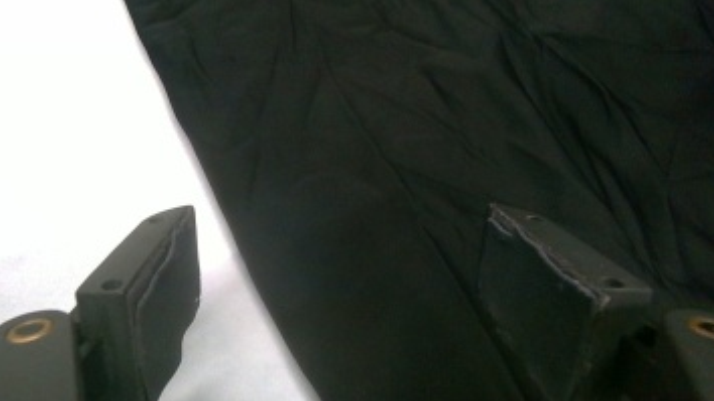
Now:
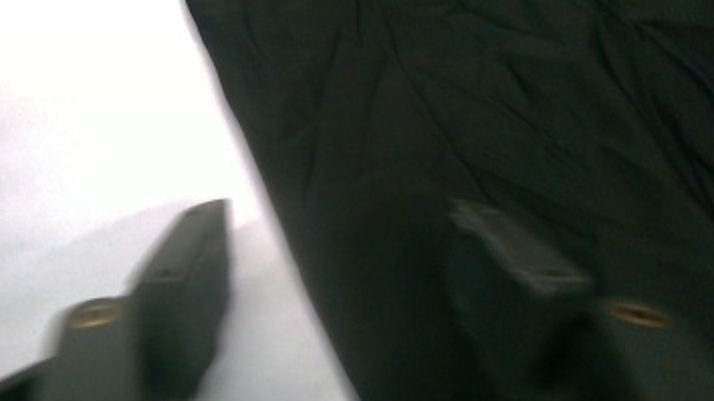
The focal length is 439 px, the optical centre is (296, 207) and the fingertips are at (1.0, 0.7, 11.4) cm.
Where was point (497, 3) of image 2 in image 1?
[417, 21]
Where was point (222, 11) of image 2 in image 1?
[170, 38]
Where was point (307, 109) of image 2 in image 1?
[250, 122]
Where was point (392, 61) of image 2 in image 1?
[326, 76]
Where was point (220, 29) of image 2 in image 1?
[169, 54]
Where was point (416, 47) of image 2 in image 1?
[346, 63]
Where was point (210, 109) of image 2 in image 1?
[163, 127]
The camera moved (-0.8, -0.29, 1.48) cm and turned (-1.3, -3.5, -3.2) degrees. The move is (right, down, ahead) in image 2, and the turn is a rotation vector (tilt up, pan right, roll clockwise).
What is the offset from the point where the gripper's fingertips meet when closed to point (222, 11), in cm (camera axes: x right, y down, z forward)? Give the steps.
Match in image 1: (170, 38)
Lens distortion: small, but the shift is too small to rely on once the turn is undone
Depth ≈ 14.6 cm
Right of the camera = (x − centre x) × depth ÷ focal length = (222 − 296) × 14.6 ÷ 439 = -2.5 cm
Down from the camera = (y − centre y) × depth ÷ focal length = (11 − 207) × 14.6 ÷ 439 = -6.5 cm
From the fingertips = (right, down, depth) − fingertips = (-2.5, -6.5, 14.6) − (1.0, 0.7, 11.4) = (-3.5, -7.2, 3.2) cm
Between the fingers? no
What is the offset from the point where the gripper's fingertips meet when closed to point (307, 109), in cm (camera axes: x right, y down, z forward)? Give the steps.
Match in image 1: (250, 122)
Lens distortion: small
Corrected for the turn = (250, 122) rotated by (1.3, 3.5, 3.2) degrees = (282, 110)
Parallax in x = 282 − 307 = -25 px
Pixels from centre = 282 − 296 = -14 px
Depth = (focal length × move right − pixels from centre × move ahead) ÷ parallax = (439 × (-0.8) − (-14) × 1.48) ÷ (-25) = (-351.2 − (-20.72)) ÷ (-25) = -330.48 ÷ (-25) = 13.2 cm
Right of the camera = (x − centre x) × depth ÷ focal length = (307 − 296) × 13.2 ÷ 439 = 0.3 cm
Down from the camera = (y − centre y) × depth ÷ focal length = (109 − 207) × 13.2 ÷ 439 = -2.9 cm
From the fingertips = (right, down, depth) − fingertips = (0.3, -2.9, 13.2) − (1.0, 0.7, 11.4) = (-0.7, -3.6, 1.8) cm
Between the fingers? no
